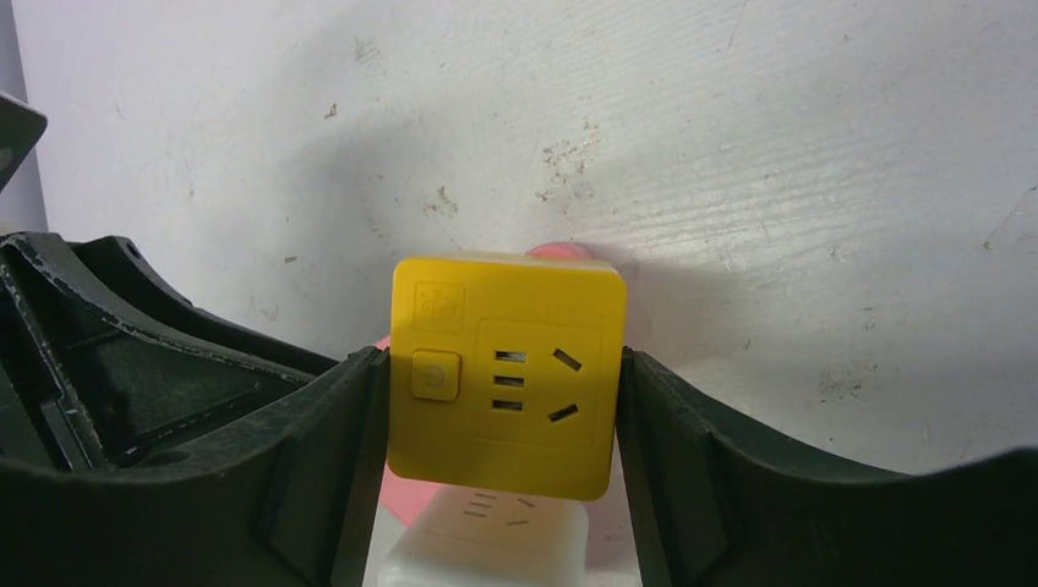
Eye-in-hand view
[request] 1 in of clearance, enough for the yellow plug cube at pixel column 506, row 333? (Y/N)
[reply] N
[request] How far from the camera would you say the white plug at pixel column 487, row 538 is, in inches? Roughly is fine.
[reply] 6 in
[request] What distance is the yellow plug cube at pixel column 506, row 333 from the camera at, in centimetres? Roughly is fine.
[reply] 13 cm
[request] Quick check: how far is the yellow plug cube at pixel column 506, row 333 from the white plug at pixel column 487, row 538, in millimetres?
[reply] 71 mm
